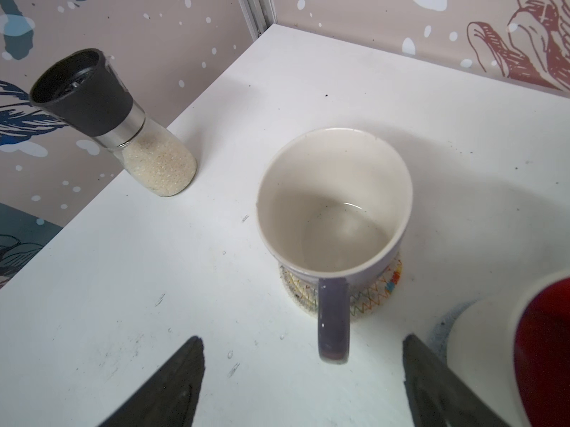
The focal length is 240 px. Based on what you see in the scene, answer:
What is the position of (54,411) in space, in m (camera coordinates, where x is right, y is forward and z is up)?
(-0.199, 0.224, -0.160)

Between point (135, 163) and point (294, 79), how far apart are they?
0.22 m

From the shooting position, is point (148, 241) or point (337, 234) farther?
point (148, 241)

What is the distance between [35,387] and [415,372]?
1.087ft

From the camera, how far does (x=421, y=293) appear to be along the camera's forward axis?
0.582ft

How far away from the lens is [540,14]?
0.21 meters

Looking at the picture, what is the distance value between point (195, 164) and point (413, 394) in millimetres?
283

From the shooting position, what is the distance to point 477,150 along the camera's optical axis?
0.690ft

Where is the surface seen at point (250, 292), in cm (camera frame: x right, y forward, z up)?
(-3.0, 21.7, -6.6)

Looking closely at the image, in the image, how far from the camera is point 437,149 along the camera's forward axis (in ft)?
0.73

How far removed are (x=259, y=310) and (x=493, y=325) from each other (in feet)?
0.52

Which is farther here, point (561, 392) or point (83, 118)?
point (83, 118)

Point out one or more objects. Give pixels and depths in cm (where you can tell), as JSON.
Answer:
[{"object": "coaster", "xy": [373, 296], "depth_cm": 18.1}, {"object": "lavender mug", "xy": [336, 192]}]

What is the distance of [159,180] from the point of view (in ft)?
0.88

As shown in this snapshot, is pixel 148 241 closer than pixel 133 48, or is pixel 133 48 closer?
pixel 148 241

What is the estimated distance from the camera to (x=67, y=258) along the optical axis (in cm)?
29.8

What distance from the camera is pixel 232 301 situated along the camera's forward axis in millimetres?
218

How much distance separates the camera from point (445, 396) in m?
0.06
